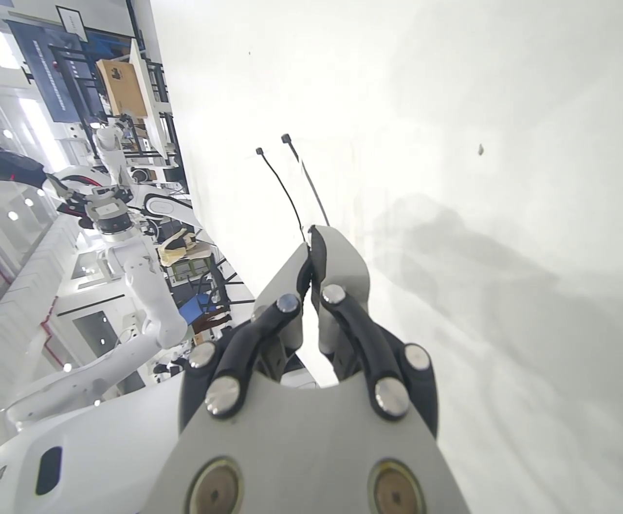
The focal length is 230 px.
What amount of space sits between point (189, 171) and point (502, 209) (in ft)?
2.41

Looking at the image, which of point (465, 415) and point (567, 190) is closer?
point (567, 190)

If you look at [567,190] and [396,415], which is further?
[567,190]

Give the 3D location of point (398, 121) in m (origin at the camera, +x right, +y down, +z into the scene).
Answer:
(0.045, -0.068, 0.119)

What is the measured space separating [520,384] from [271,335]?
0.406 ft

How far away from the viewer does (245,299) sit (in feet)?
10.32

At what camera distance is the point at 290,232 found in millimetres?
244

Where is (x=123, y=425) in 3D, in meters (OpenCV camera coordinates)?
(-0.365, 0.339, 0.407)

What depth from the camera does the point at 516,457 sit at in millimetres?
117

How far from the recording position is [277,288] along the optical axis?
9.5cm

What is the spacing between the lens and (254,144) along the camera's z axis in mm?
259

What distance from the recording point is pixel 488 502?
136 millimetres

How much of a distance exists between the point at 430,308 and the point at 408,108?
4.44 inches

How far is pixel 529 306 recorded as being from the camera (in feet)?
0.32

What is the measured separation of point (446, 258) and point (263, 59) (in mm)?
228

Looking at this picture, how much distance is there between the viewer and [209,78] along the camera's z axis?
319mm

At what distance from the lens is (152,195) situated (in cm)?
172.2

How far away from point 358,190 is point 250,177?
0.616 feet

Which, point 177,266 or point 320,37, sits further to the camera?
point 177,266

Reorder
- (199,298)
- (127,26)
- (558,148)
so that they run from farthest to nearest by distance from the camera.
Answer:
1. (127,26)
2. (199,298)
3. (558,148)

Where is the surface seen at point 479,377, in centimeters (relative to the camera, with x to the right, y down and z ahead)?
(9.0, 7.3, 12.2)

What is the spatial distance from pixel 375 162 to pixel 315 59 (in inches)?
3.47

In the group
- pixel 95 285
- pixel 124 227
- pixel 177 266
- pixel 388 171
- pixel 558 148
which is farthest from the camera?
pixel 95 285
